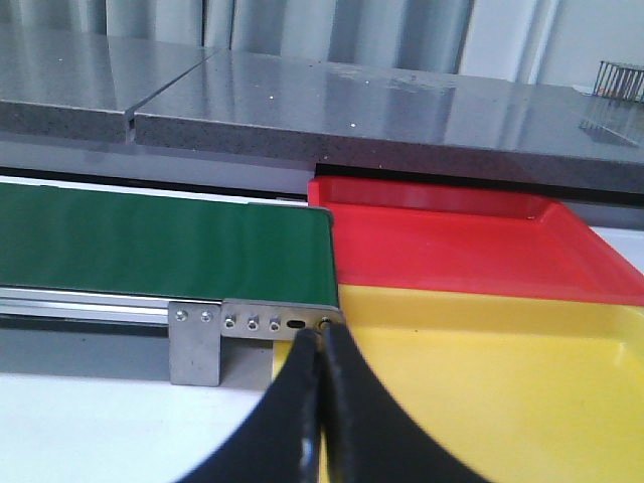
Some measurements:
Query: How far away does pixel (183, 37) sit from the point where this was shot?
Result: 113.6 centimetres
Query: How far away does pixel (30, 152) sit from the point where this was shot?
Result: 61.5 centimetres
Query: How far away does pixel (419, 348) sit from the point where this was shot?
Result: 40.1 centimetres
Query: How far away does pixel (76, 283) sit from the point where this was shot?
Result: 32.1 centimetres
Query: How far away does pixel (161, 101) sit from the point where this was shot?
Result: 64.6 centimetres
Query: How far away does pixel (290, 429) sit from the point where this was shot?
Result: 7.4 centimetres
